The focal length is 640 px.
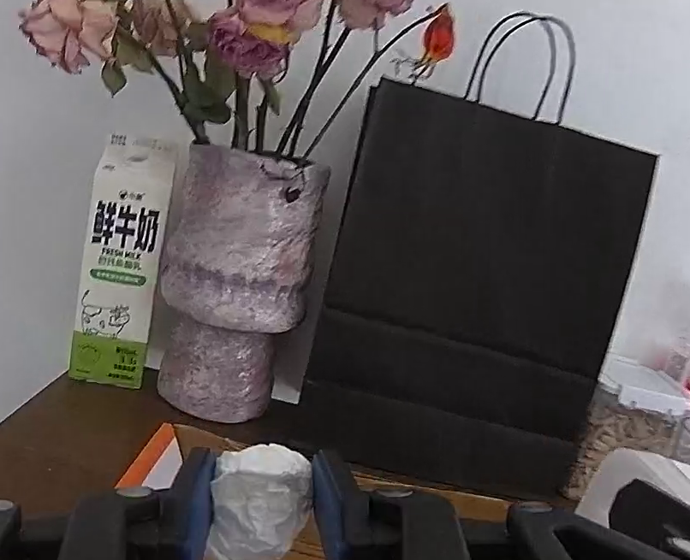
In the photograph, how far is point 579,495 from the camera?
1.831ft

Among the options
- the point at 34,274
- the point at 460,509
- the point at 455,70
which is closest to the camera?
the point at 460,509

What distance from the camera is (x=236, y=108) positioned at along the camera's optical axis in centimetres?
49.3

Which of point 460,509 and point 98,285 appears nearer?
point 460,509

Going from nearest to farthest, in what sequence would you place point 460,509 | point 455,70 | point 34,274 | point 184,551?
point 184,551 < point 460,509 < point 455,70 < point 34,274

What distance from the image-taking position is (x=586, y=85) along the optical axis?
59.0cm

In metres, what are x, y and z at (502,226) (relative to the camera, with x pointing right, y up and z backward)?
(0.131, 0.045, -0.520)

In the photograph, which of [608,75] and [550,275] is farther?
[608,75]

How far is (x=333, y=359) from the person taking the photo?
0.535 metres

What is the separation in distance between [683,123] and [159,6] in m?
0.525

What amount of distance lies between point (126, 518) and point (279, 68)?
40.6 centimetres

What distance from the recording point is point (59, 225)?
641 mm

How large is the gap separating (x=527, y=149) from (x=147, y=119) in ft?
1.219

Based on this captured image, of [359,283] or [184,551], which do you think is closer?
[184,551]

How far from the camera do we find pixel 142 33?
495mm

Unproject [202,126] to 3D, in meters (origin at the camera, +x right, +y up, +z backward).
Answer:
(-0.116, 0.128, -0.511)

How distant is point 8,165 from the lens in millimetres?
629

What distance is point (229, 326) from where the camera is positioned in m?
0.525

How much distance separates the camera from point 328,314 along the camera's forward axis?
53.0 cm

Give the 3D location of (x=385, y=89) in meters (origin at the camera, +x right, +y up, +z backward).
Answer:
(0.035, 0.156, -0.509)

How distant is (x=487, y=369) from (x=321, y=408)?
0.479 feet

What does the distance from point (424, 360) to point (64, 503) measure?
30.8 cm

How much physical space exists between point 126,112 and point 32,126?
0.113 meters
